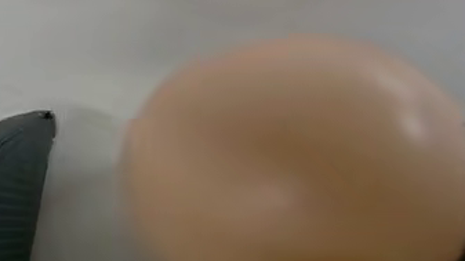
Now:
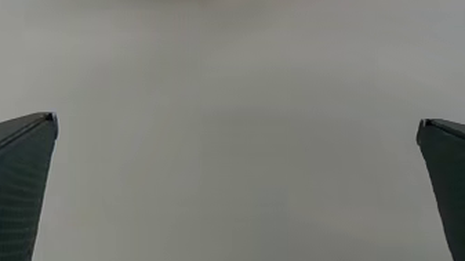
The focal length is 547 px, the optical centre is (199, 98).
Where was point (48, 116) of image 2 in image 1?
on the gripper
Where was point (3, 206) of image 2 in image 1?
on the gripper
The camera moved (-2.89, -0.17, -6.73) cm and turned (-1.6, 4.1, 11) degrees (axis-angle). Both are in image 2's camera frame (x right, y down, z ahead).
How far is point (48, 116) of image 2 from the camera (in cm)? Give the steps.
In image 1: it moves with the camera, so can't triangulate
Estimated depth ≈ 10.0 cm
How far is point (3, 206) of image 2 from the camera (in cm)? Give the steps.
In image 1: it moves with the camera, so can't triangulate
Estimated depth ≈ 7.5 cm
